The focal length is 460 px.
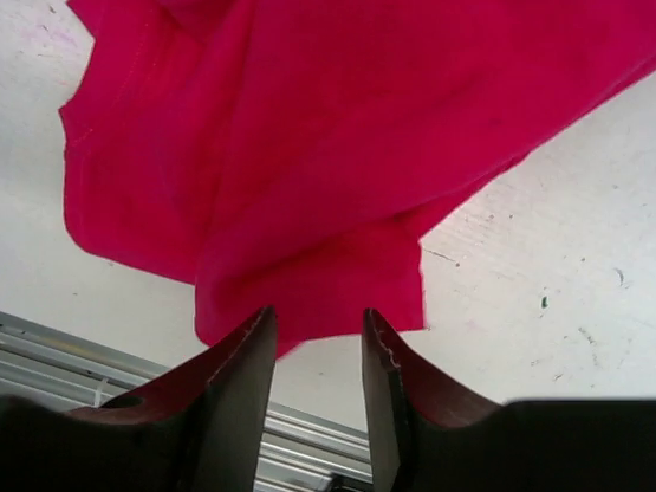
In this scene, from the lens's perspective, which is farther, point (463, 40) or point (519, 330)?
point (519, 330)

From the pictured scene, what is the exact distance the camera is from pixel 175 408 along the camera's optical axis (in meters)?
0.07

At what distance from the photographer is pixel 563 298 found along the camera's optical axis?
28.0cm

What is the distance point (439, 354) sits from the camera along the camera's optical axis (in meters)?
0.30

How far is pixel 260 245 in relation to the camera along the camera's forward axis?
0.705 ft

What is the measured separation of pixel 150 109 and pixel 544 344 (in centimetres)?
27.2

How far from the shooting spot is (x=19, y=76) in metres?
0.24

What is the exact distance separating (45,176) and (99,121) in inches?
2.36

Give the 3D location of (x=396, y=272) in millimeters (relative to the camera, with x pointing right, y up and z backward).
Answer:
(33, -13, -221)

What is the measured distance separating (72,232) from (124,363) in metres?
0.12

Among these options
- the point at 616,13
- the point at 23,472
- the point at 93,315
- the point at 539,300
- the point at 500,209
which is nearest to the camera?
the point at 23,472

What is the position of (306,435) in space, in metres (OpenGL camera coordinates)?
(-0.016, -0.148, -0.354)

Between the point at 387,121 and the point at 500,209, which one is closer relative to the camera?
the point at 387,121

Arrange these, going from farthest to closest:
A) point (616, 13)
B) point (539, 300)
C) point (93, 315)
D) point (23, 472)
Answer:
point (93, 315) > point (539, 300) > point (616, 13) > point (23, 472)

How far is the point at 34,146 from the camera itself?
259 mm

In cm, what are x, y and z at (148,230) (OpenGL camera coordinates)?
(-10.1, 0.9, -26.4)

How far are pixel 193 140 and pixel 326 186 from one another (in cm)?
6.3

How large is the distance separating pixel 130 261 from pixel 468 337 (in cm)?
21.3

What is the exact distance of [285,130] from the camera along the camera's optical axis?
20.0 cm

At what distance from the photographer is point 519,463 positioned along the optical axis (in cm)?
3.3

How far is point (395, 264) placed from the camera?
221mm

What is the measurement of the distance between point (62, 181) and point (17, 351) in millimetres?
156

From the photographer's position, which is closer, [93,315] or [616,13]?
[616,13]
